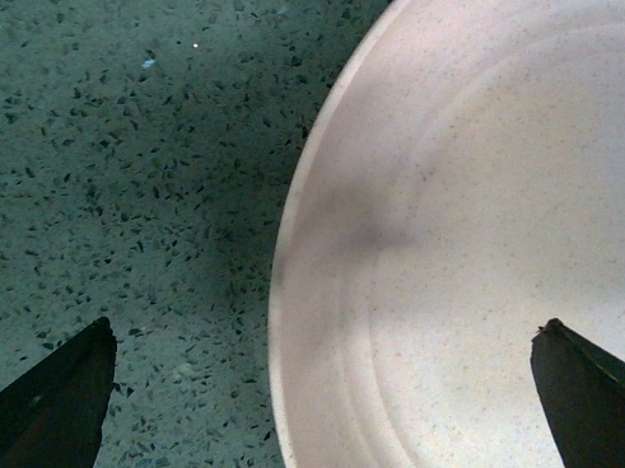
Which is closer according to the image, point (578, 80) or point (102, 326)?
point (102, 326)

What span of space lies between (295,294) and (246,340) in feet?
0.084

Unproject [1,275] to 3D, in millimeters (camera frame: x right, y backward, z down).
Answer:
(-80, -124, 11)

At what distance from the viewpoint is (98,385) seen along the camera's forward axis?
90mm

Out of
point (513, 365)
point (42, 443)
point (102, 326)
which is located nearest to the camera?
point (42, 443)

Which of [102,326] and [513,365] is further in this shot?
[513,365]

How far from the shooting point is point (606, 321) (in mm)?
152

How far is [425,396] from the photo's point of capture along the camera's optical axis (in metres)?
0.144

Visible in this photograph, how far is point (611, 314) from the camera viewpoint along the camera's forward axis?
0.501ft

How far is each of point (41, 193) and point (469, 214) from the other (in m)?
0.115

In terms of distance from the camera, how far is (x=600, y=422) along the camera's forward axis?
86 millimetres

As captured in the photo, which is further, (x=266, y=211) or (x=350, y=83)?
(x=266, y=211)

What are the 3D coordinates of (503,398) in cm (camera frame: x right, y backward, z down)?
(5.4, -14.8, 4.7)

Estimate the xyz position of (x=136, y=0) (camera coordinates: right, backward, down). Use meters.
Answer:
(-0.046, -0.128, -0.061)

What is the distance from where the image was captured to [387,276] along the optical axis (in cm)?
14.1

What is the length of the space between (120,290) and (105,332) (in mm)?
39

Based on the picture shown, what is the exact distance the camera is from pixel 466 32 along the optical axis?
0.444 ft

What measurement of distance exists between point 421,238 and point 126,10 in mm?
99

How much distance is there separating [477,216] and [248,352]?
7.4 centimetres

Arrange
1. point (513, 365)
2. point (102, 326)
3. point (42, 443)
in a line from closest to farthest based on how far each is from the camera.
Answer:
1. point (42, 443)
2. point (102, 326)
3. point (513, 365)

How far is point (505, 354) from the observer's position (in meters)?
0.147

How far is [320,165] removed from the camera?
0.117 metres
